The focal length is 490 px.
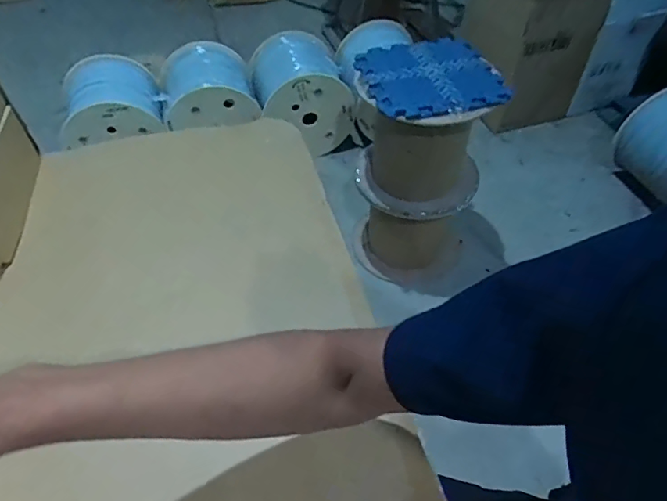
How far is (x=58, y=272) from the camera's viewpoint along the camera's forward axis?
67.3cm

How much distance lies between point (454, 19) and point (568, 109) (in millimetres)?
745

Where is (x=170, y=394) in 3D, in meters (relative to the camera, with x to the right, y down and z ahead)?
(-0.112, 0.098, 0.335)

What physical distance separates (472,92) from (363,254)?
25.32 inches

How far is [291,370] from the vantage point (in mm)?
359

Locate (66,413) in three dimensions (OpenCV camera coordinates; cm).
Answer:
(-16.4, 10.0, 30.1)

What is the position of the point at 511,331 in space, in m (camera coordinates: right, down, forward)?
(0.116, 0.053, 0.319)

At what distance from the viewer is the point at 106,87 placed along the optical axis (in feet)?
5.92

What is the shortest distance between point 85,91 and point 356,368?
1.85 meters

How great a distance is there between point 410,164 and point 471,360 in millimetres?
1023

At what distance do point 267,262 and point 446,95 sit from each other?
0.71 metres

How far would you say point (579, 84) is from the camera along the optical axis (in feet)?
6.79

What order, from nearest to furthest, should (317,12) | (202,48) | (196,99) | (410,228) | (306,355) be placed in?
(306,355), (410,228), (196,99), (202,48), (317,12)

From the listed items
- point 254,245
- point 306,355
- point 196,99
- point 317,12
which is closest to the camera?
point 306,355

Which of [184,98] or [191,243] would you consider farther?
[184,98]

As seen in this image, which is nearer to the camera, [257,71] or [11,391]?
[11,391]

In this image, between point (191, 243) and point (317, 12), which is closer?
point (191, 243)

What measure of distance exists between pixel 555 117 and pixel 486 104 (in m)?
1.52

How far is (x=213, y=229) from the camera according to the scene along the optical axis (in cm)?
66.7

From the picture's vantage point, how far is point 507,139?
2.06m

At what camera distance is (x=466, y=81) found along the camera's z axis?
45.50 inches

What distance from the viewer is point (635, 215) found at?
1808 millimetres

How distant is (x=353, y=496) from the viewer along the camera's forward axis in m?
0.44
